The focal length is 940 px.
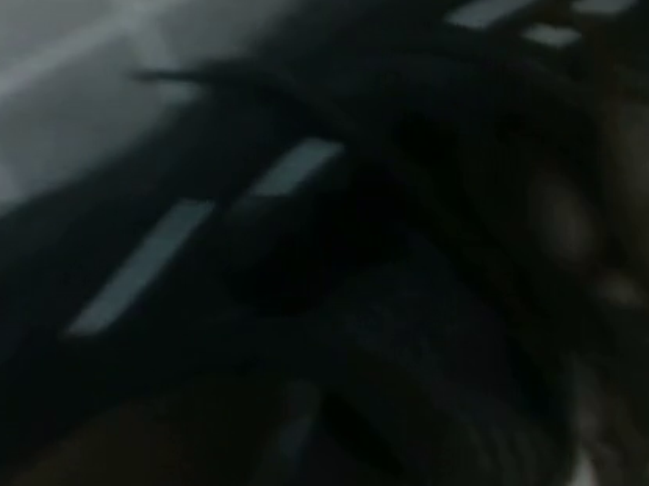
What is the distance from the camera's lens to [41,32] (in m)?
0.181

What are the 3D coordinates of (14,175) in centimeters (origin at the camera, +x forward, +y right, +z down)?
(18.3, -6.2, -1.3)

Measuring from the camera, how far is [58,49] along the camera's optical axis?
183 mm

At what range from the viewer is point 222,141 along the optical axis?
19.3cm

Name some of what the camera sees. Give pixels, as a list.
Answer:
- shoe (382,316)

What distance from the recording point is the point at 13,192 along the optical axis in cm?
18.3

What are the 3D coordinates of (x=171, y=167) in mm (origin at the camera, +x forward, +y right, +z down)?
(193, -32, -16)

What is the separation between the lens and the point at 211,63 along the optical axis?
0.635 feet

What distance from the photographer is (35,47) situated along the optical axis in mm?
181

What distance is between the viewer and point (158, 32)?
7.44 inches

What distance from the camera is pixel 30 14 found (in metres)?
0.180
